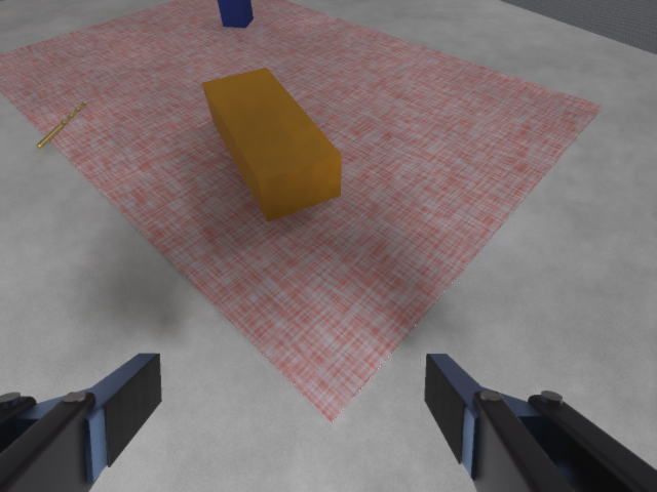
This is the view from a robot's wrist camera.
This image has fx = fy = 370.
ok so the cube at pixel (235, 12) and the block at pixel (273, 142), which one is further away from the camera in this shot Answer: the cube
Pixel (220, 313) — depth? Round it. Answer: approximately 16 cm
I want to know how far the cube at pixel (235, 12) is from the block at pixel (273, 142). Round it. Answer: approximately 24 cm
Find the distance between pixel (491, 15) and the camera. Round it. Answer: approximately 38 cm
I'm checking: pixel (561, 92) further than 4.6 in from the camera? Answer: yes
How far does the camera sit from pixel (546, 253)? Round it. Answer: approximately 18 cm
